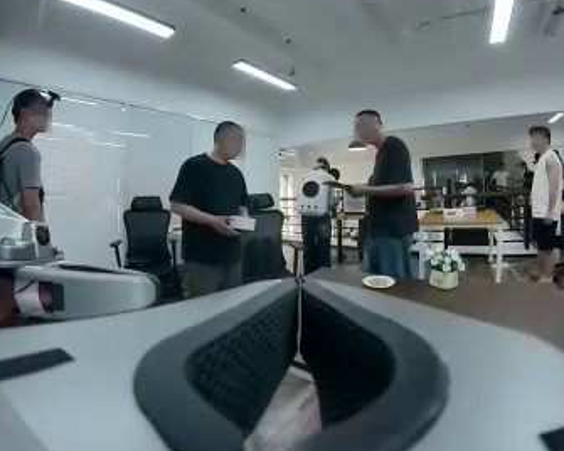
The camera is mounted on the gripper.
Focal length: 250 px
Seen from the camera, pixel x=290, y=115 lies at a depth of 5.19 m.
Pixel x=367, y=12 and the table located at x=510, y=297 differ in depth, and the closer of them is the table located at x=510, y=297.
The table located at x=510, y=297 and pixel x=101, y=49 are 4.79 m apart.
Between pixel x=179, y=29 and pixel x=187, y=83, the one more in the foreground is pixel x=179, y=29.
